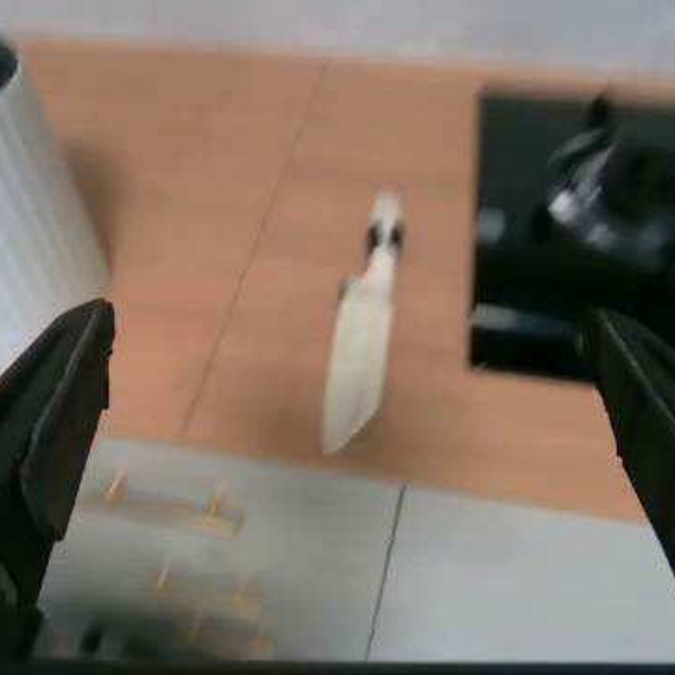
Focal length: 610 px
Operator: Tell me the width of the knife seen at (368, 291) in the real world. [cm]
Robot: Probably around 4.4 centimetres.
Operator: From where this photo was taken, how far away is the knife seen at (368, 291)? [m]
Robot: I'd estimate 0.494 metres.
